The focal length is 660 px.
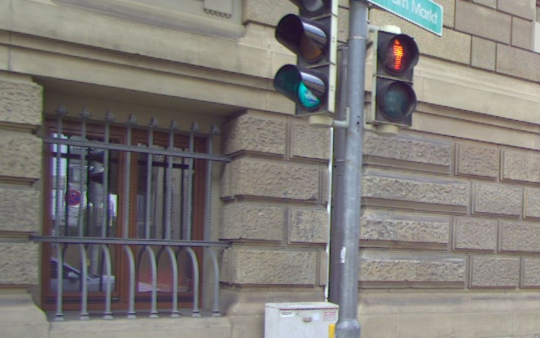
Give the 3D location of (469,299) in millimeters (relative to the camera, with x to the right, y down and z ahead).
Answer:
(2145, 1336, 6784)

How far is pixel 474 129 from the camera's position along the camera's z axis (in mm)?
7010

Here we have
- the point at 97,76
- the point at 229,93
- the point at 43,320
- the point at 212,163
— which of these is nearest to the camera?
the point at 43,320

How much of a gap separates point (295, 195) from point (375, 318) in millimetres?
1375

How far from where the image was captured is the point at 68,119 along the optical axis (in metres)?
6.31

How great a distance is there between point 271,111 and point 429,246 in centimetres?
210

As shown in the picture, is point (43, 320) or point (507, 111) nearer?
point (43, 320)

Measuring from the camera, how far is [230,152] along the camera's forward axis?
640 centimetres

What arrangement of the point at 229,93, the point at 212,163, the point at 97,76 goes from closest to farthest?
the point at 97,76 < the point at 229,93 < the point at 212,163

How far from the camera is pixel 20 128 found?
215 inches

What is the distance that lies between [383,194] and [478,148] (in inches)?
53.3

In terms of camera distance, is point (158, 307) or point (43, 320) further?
point (158, 307)

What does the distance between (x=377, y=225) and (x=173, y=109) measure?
7.12 feet

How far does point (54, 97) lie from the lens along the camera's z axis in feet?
19.3

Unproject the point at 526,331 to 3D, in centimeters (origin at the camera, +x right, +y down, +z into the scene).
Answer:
(292, 176, 701)

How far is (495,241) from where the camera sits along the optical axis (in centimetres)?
701

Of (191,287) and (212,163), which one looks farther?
(212,163)

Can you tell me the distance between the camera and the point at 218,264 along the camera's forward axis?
6335mm

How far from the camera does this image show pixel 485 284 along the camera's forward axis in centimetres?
695

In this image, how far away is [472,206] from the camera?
6.86m

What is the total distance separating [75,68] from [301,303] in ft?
8.36

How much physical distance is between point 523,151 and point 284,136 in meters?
2.92

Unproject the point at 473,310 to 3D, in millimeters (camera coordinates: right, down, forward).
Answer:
(2174, 1438, 6717)
